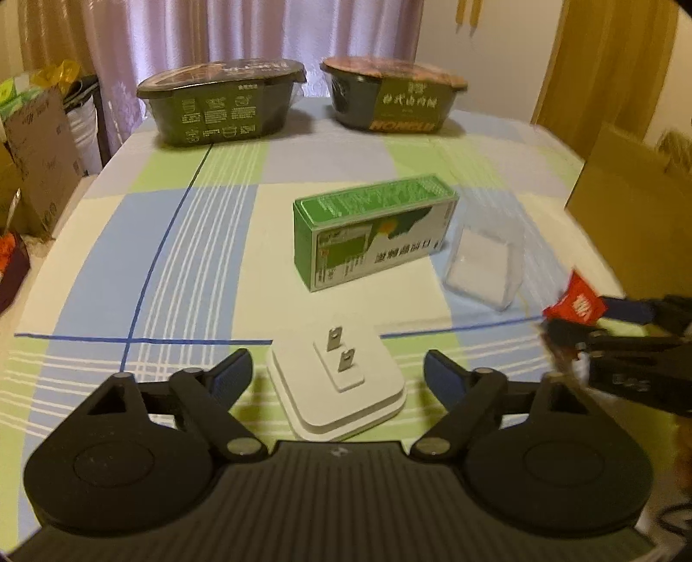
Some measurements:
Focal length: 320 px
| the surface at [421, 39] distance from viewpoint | 99.8 centimetres |
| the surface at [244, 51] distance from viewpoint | 103.5 centimetres |
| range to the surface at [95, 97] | 89.1 centimetres |
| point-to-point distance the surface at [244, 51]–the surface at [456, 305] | 131.8 centimetres |
